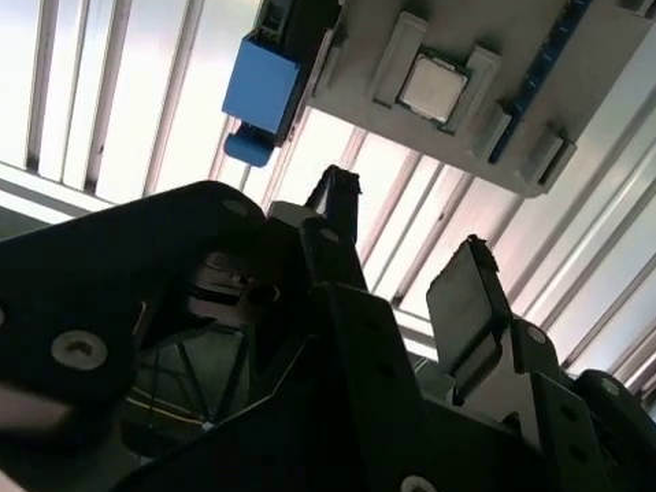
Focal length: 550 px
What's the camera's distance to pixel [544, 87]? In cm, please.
32.3 cm
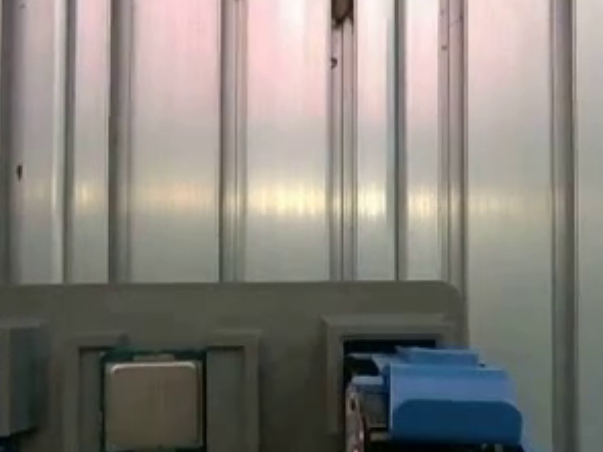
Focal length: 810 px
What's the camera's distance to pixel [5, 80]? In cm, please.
31.0 cm
